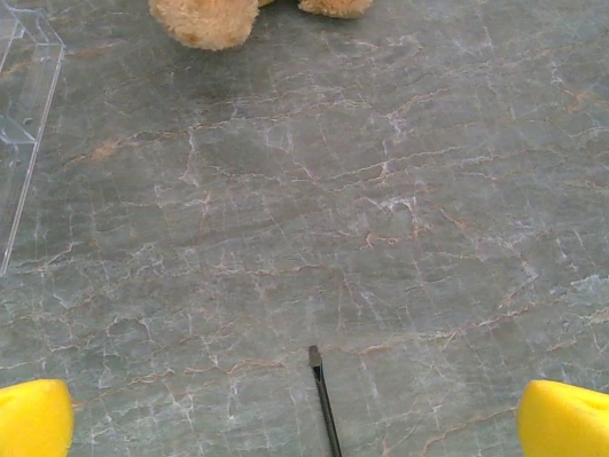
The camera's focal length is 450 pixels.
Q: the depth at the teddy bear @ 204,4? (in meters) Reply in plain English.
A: About 0.245 m.
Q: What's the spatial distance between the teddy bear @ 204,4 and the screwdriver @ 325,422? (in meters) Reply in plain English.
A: approx 0.236 m
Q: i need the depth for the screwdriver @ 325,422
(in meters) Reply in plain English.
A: That's 0.238 m.
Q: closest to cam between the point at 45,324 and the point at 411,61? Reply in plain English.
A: It's the point at 45,324.
